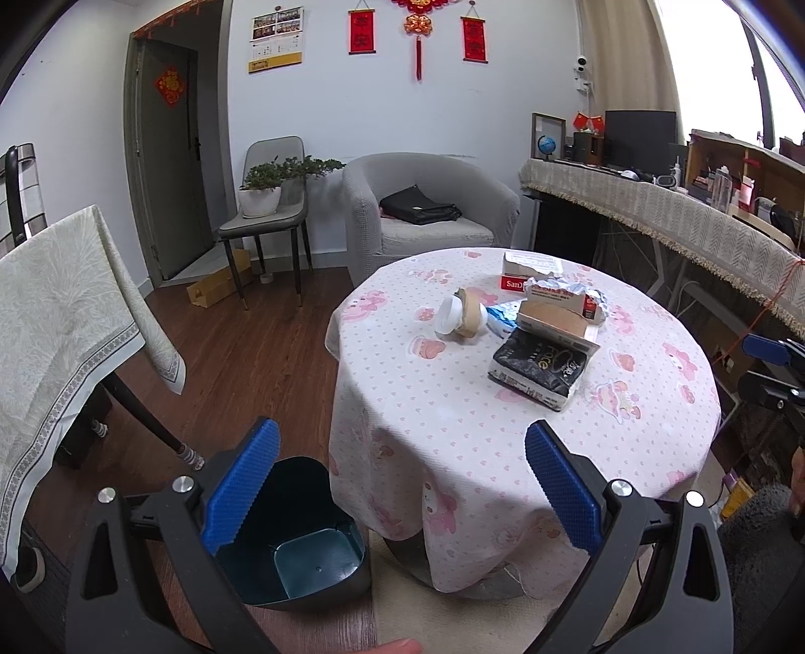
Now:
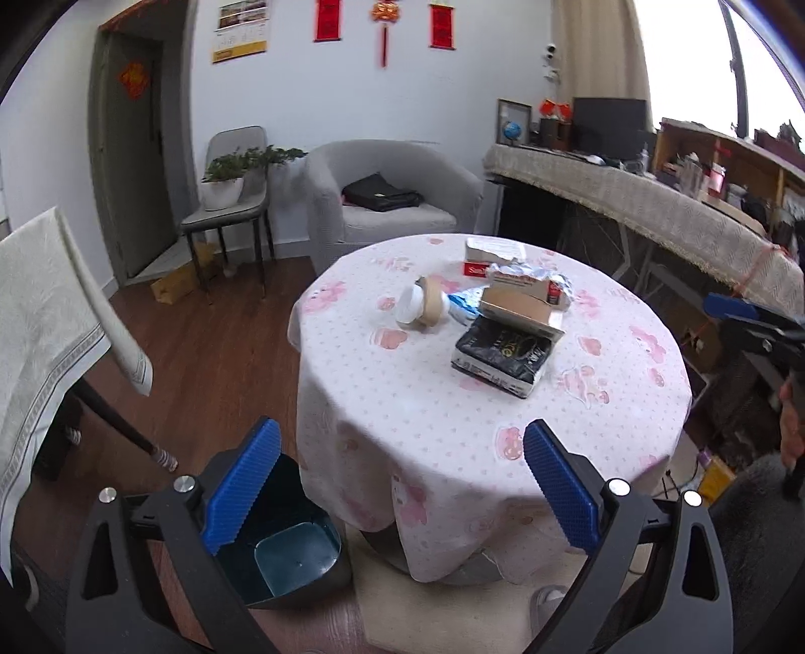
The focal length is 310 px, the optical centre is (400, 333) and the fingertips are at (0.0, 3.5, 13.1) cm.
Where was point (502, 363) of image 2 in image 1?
[538, 376]
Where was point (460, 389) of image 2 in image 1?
[496, 400]
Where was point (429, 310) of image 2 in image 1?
[468, 322]
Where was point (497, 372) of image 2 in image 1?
[533, 384]
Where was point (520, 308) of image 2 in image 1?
[557, 321]
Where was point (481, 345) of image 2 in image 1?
[518, 357]
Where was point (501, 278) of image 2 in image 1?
[538, 291]
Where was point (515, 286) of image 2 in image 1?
[552, 300]
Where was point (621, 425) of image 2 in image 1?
[651, 440]
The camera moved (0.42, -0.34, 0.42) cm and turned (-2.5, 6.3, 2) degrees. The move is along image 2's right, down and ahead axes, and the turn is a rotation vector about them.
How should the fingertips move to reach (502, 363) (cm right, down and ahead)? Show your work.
In image 1: (538, 376)
Lens distortion: small
Corrected for the turn = (538, 376) rotated by (2.5, -6.3, -2) degrees = (499, 357)
Disparity in y = 357 - 363 = -6 px, too small to triangulate
Depth ~ 23.1 cm
Right of the camera ~ 8.0 cm
Down from the camera ~ 2.4 cm
Offset = (right, down, depth) - fingertips = (8.0, 2.4, 23.1) - (0.0, 3.5, 13.1) = (8.0, -1.1, 10.0) cm
Would closing now pinch that exact spot? no
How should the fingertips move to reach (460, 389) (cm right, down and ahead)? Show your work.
In image 1: (496, 400)
Lens distortion: small
Corrected for the turn = (496, 400) rotated by (2.5, -6.3, -2) degrees = (461, 382)
Disparity in y = 382 - 389 = -7 px, too small to triangulate
Depth ~ 24.0 cm
Right of the camera = (x - centre x) * depth / focal length = (460 - 400) * 24.0 / 310 = 4.6 cm
Down from the camera = (y - centre y) * depth / focal length = (389 - 333) * 24.0 / 310 = 4.3 cm
Offset = (right, down, depth) - fingertips = (4.6, 4.3, 24.0) - (0.0, 3.5, 13.1) = (4.6, 0.8, 10.9) cm
Would closing now pinch that exact spot? no
